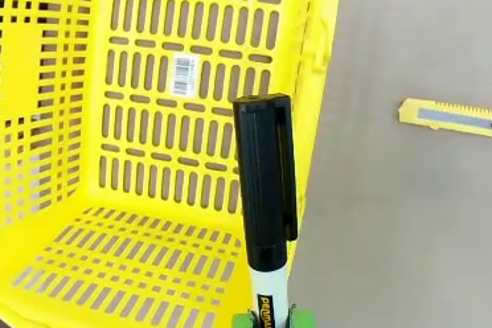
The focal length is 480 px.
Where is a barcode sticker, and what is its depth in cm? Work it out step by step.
Position in the image: (185, 65)
Endpoints: (182, 97), (187, 55)
Apparent size = √((187 − 182)² + (97 − 55)²) = 42 px
Real size ≈ 3.9 cm
Depth = focal length × real size / apparent size = 480 × 3.9 / 42 = 44.6 cm
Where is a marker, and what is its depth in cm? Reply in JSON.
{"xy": [262, 118], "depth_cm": 11.8}
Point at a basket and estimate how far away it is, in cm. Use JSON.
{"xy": [111, 5], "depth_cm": 42.1}
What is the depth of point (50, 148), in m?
0.410
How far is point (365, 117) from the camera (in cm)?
42.2
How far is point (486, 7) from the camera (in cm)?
37.2
